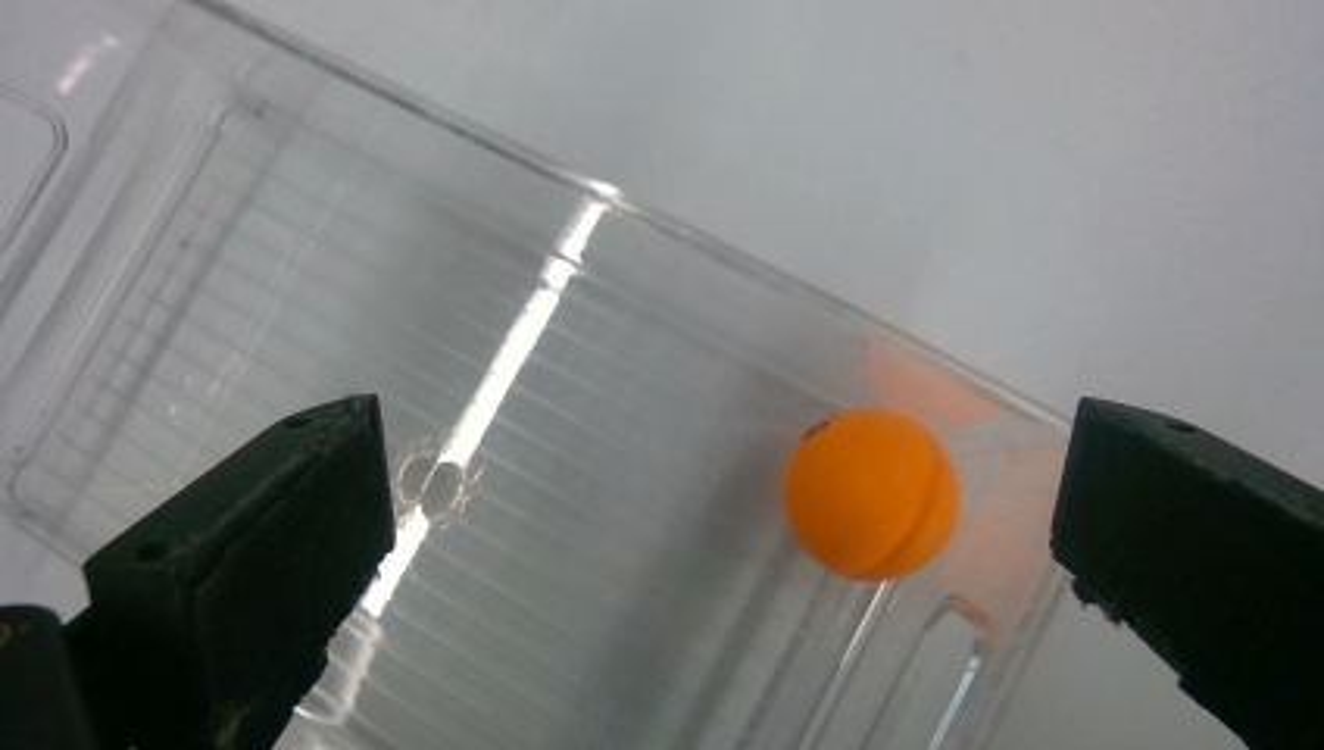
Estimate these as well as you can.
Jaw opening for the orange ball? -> About 37 millimetres.
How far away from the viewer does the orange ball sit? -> About 148 millimetres from the camera.
